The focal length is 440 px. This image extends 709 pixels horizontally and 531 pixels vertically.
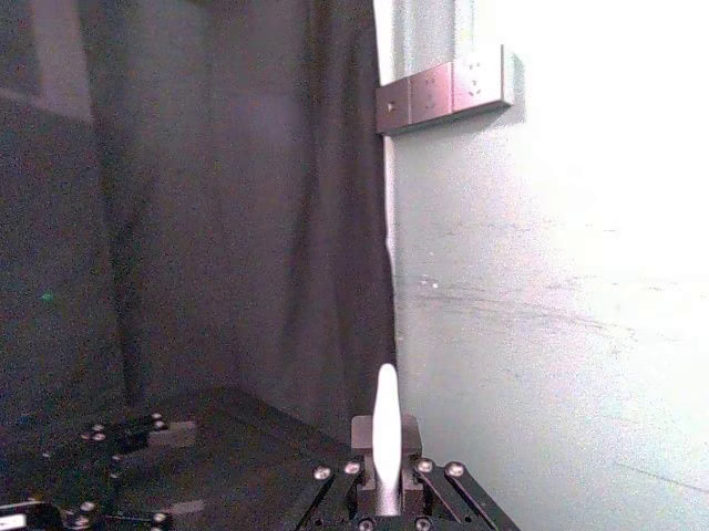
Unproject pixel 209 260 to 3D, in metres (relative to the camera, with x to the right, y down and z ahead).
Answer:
(-0.247, -0.011, 0.748)

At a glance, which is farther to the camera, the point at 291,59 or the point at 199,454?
the point at 291,59

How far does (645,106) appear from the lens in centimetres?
54.4

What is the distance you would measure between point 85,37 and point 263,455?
627mm

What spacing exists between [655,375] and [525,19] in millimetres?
532

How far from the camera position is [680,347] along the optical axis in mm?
534

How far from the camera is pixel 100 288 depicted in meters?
0.658

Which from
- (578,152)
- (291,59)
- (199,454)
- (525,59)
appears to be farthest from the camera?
(291,59)

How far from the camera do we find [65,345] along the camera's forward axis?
0.637 m

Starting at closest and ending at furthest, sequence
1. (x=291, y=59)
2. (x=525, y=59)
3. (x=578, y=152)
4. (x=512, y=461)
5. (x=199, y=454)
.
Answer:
(x=199, y=454), (x=578, y=152), (x=525, y=59), (x=512, y=461), (x=291, y=59)

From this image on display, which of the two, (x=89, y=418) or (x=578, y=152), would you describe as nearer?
(x=578, y=152)

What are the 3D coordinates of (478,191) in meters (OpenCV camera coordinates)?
(0.205, -0.124, 0.722)

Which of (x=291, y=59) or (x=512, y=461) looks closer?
(x=512, y=461)

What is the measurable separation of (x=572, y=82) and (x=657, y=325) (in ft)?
1.137

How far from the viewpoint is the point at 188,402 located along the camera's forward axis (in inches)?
28.23

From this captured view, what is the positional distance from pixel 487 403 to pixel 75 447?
2.009 ft

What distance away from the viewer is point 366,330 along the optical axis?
83.4 cm

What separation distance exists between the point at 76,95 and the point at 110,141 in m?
0.071

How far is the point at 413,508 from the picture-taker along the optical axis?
5.05 inches

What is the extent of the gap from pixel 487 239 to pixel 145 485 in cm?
58.3

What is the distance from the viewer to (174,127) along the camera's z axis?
2.280 feet

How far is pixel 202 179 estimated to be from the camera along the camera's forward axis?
2.384 ft

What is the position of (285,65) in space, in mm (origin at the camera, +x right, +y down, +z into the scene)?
(-121, -355, 767)
